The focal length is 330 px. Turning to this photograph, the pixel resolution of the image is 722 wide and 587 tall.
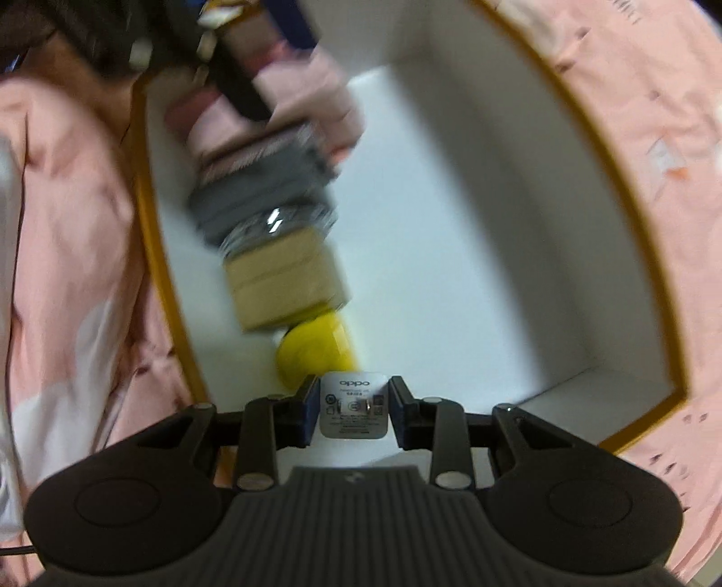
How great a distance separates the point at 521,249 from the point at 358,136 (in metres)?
0.129

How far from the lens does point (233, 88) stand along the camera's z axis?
9.3 cm

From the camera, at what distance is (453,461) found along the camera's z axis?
0.212ft

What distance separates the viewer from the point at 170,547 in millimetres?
35

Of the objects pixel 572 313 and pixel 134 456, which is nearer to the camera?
pixel 134 456

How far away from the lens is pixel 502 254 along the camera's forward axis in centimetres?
19.8

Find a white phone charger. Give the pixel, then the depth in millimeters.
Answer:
[354,407], 130 millimeters

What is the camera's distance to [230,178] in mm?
161

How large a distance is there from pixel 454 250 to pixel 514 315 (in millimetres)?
56

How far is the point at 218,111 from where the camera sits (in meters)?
0.155

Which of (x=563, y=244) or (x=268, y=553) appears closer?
(x=268, y=553)

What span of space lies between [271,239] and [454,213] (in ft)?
0.375

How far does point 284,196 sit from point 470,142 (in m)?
0.133

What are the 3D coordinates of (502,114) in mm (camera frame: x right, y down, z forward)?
(105, -135, 197)

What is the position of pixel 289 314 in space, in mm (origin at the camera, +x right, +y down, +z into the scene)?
(-33, 4, 168)

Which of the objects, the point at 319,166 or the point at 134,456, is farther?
the point at 319,166

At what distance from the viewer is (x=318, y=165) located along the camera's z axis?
6.60 inches

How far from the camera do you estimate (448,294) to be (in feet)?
0.667
